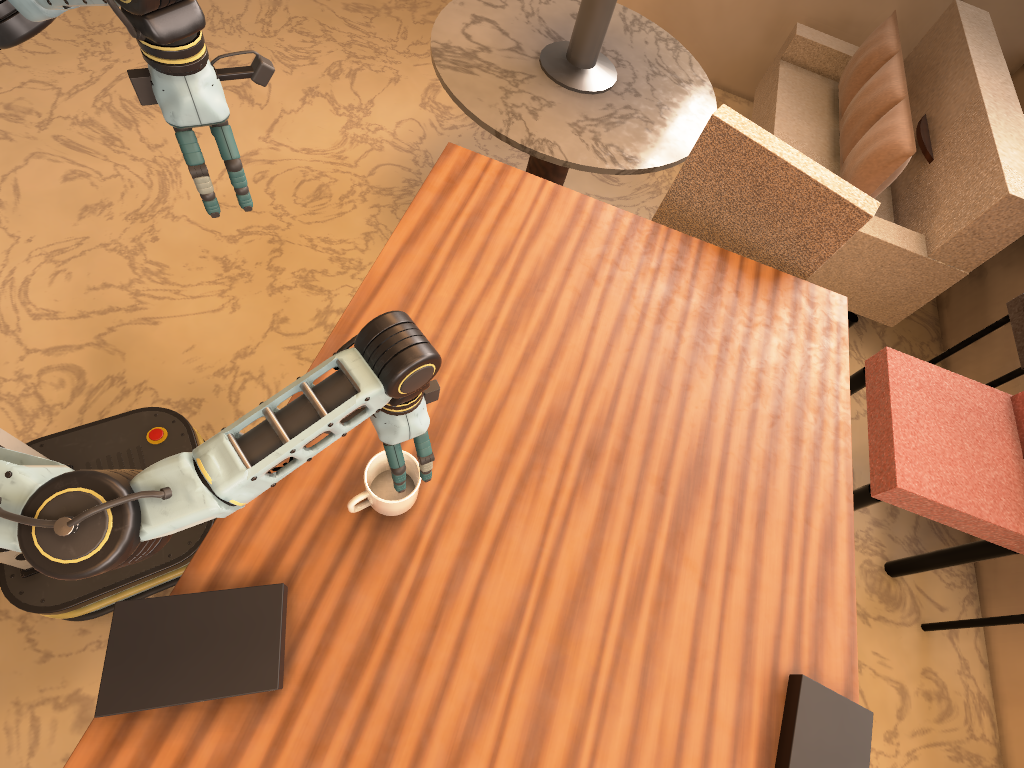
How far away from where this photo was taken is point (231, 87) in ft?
7.782

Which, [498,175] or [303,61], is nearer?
[498,175]

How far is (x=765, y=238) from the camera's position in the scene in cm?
147.2

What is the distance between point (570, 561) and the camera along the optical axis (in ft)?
3.073

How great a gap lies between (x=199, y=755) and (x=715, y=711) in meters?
0.764

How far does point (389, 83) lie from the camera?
8.525 ft

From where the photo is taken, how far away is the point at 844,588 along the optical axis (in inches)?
39.97

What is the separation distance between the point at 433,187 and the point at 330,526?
82.9 centimetres

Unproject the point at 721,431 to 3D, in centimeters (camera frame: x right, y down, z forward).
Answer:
(44.1, 10.0, 112.8)

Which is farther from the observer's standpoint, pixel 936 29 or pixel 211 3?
pixel 211 3

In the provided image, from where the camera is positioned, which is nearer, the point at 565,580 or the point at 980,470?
the point at 565,580

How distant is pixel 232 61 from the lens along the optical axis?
2452 mm

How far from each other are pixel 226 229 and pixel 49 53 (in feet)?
3.986

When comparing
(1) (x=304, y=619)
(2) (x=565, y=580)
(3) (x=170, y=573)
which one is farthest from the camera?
(3) (x=170, y=573)

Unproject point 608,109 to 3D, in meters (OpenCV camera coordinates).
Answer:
(0.299, -0.850, 1.659)

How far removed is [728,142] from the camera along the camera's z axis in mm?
1366

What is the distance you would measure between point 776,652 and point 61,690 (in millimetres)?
1610

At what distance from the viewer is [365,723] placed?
30.28 inches

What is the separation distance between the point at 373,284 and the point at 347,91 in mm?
1867

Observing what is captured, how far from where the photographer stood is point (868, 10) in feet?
8.758

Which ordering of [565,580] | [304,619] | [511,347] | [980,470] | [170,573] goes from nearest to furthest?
[304,619]
[565,580]
[511,347]
[170,573]
[980,470]

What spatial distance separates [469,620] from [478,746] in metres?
0.170

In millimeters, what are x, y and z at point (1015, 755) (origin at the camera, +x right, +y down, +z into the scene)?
(1528, 1128, 1626)
